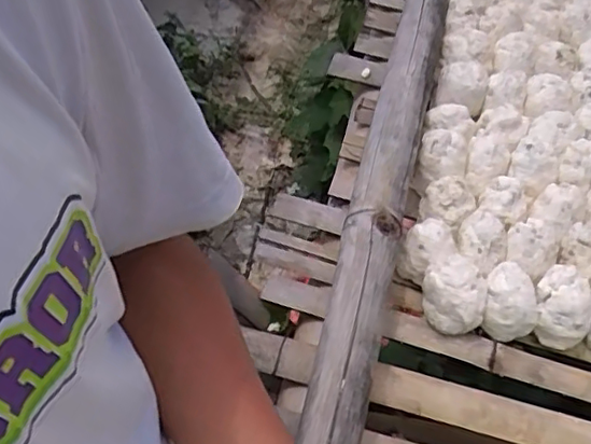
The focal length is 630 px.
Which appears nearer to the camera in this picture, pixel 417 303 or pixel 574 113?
pixel 417 303

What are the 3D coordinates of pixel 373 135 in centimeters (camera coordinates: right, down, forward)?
(9.1, -10.2, 73.7)

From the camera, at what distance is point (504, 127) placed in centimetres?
78.4

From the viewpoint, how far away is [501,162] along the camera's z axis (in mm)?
752

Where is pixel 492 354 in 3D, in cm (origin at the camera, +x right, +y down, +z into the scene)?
(21.2, 14.2, 66.8)

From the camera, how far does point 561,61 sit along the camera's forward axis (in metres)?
0.852

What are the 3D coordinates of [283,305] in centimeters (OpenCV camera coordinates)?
(-1.3, 9.1, 69.1)

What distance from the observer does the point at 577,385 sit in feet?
2.154

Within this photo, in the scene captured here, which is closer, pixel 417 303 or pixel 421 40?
pixel 417 303

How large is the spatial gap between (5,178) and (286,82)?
1.778m

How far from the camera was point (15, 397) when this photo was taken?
0.228 metres

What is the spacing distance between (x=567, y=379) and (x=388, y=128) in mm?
340

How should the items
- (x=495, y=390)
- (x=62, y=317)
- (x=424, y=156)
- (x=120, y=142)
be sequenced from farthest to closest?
(x=424, y=156)
(x=495, y=390)
(x=120, y=142)
(x=62, y=317)

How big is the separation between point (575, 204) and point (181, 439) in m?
0.518

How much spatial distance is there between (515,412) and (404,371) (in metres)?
0.119

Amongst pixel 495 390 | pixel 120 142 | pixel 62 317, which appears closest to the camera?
pixel 62 317

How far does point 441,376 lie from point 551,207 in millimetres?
235

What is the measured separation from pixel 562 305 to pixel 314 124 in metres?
1.013

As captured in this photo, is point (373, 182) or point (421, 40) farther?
point (421, 40)

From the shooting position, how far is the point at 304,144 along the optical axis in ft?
5.786

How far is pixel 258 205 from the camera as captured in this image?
5.353ft

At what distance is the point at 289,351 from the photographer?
65.5cm

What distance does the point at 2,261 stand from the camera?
216mm
